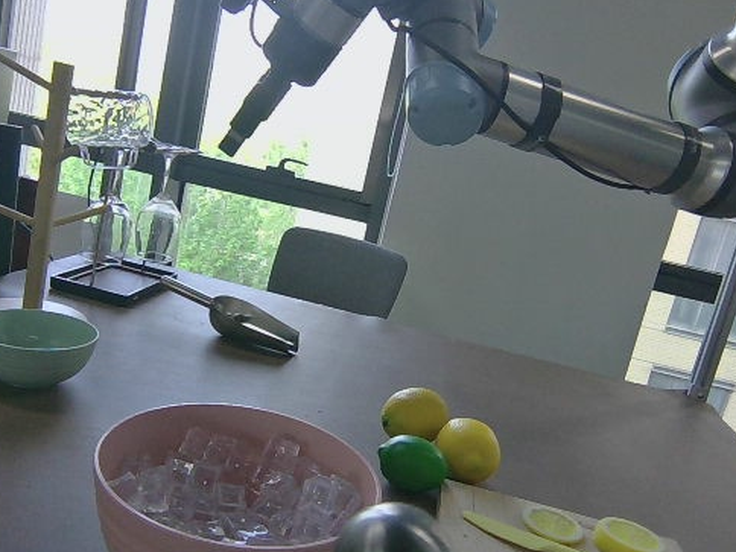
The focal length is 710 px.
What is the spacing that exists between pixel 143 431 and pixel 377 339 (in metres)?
0.727

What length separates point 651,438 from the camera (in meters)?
1.042

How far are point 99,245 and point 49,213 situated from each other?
192mm

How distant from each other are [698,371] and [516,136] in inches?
31.63

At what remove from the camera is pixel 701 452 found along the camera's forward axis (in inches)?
40.65

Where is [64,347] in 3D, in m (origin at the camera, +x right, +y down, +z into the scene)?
(-0.350, 0.083, 0.804)

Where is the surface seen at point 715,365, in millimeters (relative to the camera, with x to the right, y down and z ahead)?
(633, 164, 1308)

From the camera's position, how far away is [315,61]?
0.745m

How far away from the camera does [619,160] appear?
759 millimetres

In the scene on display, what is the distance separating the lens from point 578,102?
0.736m

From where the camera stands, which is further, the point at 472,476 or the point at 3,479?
the point at 472,476

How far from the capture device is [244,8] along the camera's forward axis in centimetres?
75.6

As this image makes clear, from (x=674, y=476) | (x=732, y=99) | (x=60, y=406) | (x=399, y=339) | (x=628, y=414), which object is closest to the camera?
(x=60, y=406)

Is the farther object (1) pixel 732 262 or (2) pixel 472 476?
(1) pixel 732 262

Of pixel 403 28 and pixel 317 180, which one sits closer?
pixel 403 28

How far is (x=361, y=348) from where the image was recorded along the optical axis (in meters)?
1.159

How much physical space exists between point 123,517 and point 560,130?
0.552 m

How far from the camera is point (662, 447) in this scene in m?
1.017

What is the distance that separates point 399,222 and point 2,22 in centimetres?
178.5

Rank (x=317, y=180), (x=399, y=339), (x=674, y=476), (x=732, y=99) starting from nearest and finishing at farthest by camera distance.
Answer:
(x=732, y=99), (x=674, y=476), (x=399, y=339), (x=317, y=180)

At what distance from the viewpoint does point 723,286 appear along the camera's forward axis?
4.265ft

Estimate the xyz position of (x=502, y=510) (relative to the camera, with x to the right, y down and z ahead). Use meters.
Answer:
(0.131, 0.229, 0.691)

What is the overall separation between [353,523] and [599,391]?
115.7 centimetres
